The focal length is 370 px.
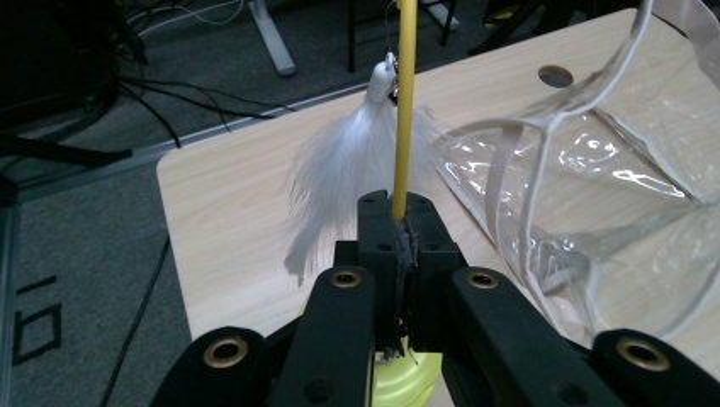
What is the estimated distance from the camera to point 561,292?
0.355m

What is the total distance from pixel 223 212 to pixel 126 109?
1.250 m

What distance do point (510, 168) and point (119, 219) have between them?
3.739 ft

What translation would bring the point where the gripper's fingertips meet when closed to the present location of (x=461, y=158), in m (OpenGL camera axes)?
(0.113, 0.063, -0.334)

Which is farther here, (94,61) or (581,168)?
(94,61)

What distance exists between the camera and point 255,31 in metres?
1.611

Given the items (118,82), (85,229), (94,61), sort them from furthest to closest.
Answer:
1. (118,82)
2. (94,61)
3. (85,229)

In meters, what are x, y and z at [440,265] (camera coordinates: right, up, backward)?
(0.018, -0.014, -0.083)

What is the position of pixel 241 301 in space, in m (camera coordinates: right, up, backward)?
(-0.115, -0.095, -0.357)

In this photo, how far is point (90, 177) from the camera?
3.913 ft

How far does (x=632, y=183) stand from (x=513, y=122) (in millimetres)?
252

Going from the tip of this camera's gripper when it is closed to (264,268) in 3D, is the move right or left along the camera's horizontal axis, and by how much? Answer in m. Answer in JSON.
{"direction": "left", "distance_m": 0.107}

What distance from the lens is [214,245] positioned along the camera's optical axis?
0.388m

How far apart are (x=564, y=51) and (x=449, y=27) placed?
3.479 ft

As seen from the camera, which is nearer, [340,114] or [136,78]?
[340,114]

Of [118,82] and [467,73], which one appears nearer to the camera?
[467,73]

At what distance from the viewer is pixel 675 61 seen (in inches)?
18.45

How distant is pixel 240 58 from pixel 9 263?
1.037 metres

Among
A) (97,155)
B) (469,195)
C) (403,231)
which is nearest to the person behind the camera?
(403,231)

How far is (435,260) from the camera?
0.083 metres

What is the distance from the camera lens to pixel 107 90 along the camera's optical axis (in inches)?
53.13

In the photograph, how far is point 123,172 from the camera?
1206 mm

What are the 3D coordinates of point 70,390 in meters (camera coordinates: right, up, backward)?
(-0.692, -0.448, -0.874)

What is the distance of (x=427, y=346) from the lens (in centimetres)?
8.6

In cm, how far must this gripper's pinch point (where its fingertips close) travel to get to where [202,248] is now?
32.6

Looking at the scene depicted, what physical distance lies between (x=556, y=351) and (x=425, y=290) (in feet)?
0.106

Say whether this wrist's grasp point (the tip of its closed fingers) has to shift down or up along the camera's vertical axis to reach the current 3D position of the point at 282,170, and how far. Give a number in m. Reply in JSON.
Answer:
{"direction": "up", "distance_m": 0.047}
